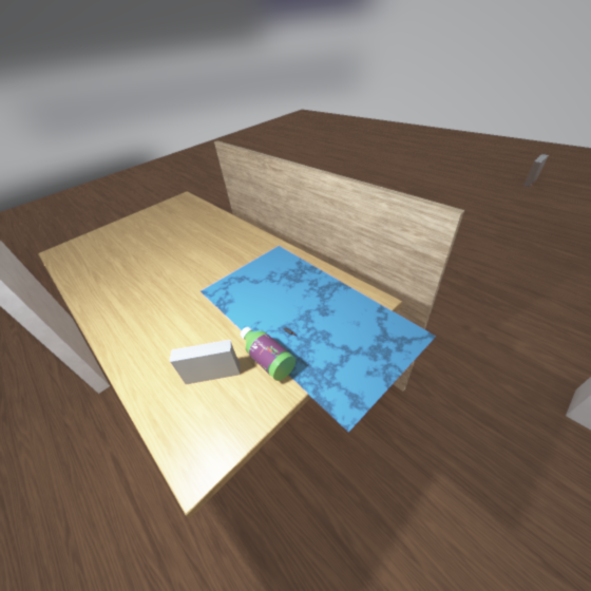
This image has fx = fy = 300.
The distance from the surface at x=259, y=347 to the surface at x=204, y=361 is 12.0 cm.
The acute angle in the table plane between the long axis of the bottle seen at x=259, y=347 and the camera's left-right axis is 47 degrees.
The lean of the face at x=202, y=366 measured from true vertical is 0 degrees.
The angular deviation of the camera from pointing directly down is 46 degrees.
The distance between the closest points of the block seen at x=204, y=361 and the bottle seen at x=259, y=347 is 2.4 cm.
